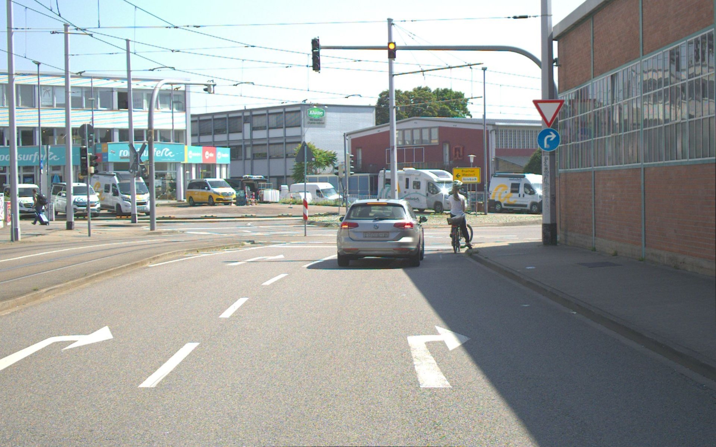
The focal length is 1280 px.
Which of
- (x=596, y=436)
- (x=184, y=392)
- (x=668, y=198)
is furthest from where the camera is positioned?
(x=668, y=198)

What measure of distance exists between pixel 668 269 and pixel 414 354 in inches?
408

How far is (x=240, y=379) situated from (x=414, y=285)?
1123cm

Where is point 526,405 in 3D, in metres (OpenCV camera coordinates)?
(1.26, 1.37, 9.45)

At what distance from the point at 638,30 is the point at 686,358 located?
14742 millimetres

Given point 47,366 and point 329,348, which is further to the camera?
point 329,348

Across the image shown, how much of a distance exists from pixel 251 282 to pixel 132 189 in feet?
183

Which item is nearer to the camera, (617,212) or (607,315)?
(607,315)

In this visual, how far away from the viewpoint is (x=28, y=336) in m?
14.0

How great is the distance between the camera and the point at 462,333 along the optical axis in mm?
14312

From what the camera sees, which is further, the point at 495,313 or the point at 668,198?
the point at 668,198

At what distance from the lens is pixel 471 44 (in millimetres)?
42162

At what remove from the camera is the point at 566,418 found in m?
8.80

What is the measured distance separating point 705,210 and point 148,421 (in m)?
13.8

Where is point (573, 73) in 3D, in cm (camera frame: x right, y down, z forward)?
(565, -375, 3310)

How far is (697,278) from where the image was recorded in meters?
19.7

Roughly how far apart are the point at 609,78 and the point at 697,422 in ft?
66.8

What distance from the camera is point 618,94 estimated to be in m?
27.2

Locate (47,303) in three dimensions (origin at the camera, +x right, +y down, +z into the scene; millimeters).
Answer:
(-4461, 1212, 18477)

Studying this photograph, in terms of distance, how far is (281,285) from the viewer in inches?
853

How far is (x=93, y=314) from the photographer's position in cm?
1662

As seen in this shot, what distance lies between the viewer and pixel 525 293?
20.1 metres

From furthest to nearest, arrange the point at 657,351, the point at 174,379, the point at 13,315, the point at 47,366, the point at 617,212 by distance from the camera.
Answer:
1. the point at 617,212
2. the point at 13,315
3. the point at 657,351
4. the point at 47,366
5. the point at 174,379
